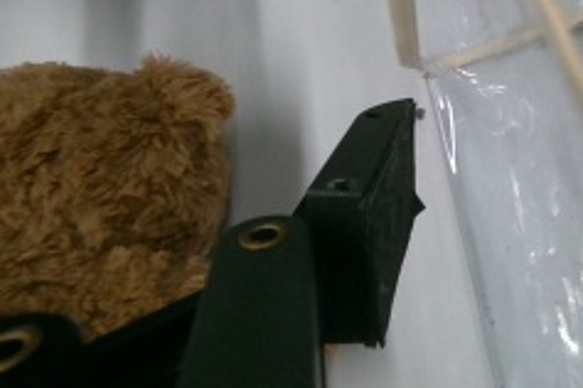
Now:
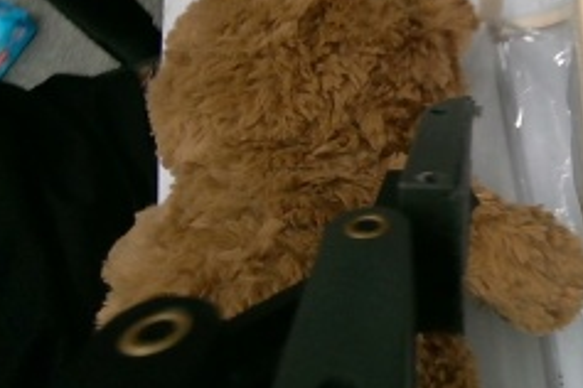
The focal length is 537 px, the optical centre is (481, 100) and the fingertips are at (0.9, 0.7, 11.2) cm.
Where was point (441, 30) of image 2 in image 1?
[185, 121]
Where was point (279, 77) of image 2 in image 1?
out of view
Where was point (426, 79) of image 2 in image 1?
[156, 173]
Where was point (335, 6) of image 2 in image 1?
[56, 116]
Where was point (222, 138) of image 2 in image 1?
out of view
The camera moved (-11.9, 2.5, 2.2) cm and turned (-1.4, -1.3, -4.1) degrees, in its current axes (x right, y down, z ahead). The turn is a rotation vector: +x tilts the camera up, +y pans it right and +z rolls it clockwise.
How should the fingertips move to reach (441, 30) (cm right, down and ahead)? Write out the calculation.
In image 1: (185, 121)
Lens distortion: small
With the camera's turn undone = (185, 121) rotated by (1.4, 1.3, 4.1) degrees = (200, 87)
Disparity in x = 200 - 441 = -241 px
Pixels from centre = 200 - 481 = -281 px
Depth = (focal length * move right - pixels from centre * move ahead) / disparity = (537 * (-11.9) - (-281) * 2.2) / (-241) = (-6390.3 - (-618.2)) / (-241) = -5772.1 / (-241) = 24.0 cm
Right of the camera = (x - centre x) * depth / focal length = (441 - 481) * 24.0 / 537 = -1.8 cm
Down from the camera = (y - centre y) * depth / focal length = (30 - 100) * 24.0 / 537 = -3.1 cm
From the fingertips = (right, down, depth) - fingertips = (-1.8, -3.1, 24.0) - (0.9, 0.7, 11.2) = (-2.7, -3.8, 12.8) cm
Between the fingers? no
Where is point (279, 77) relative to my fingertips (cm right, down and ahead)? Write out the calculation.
In image 1: out of view, so can't triangulate
Estimated depth: about 19.1 cm
Right of the camera = (x - centre x) * depth / focal length = (279 - 481) * 19.1 / 537 = -7.2 cm
Down from the camera = (y - centre y) * depth / focal length = (77 - 100) * 19.1 / 537 = -0.8 cm
From the fingertips = (right, down, depth) - fingertips = (-7.2, -0.8, 19.1) - (0.9, 0.7, 11.2) = (-8.1, -1.5, 7.9) cm
Between the fingers? no
